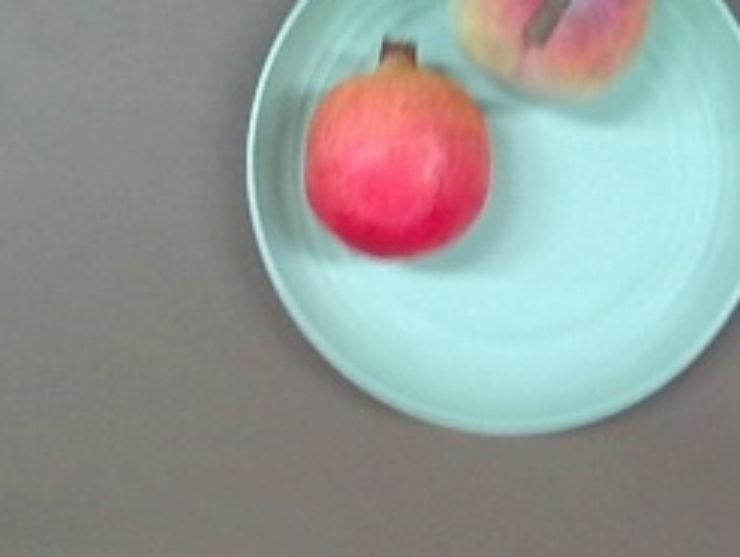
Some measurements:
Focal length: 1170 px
Prompt: In a list sorted by increasing x-coordinate, would an object exactly at the image centre come before or after the plate at <609, 257>?
Response: Before.

Prompt: If a gripper is opened to exactly fit the pomegranate at <395, 143> and then used on the plate at <609, 257>, would the opening be too narrow or too wide?
Response: Too narrow.

